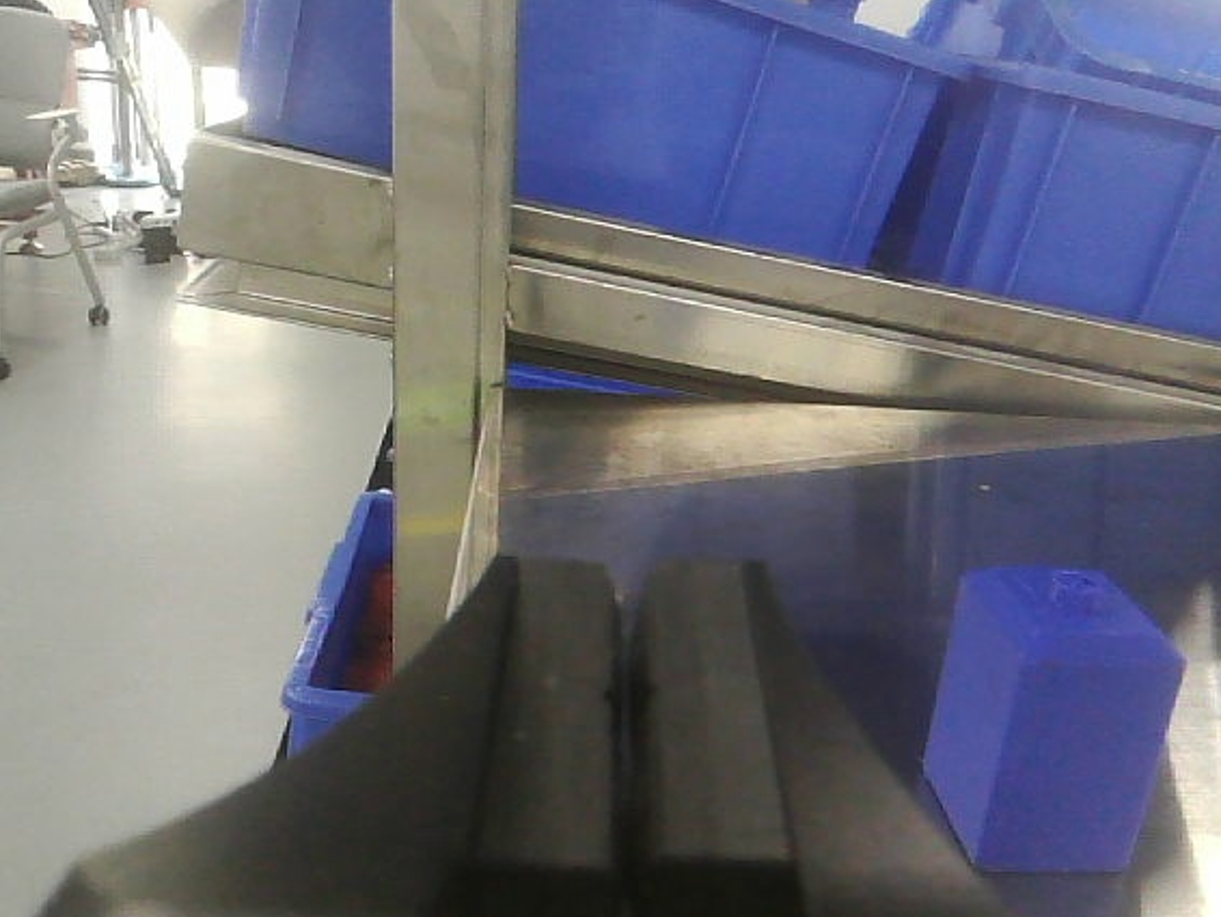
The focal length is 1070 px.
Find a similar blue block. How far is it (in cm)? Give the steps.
Position in the image: (1060, 680)
Opposite edges: (1018, 869), (1084, 572)
Size in pixels = sqrt((1084 - 1018)^2 + (869 - 572)^2) = 304 px
Actual size: about 8.4 cm
Depth = focal length * actual size / size in pixels = 1070 * 8.4 / 304 = 29.6 cm
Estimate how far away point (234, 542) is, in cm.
178.2
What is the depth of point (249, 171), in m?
0.623
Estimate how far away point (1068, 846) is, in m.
0.295
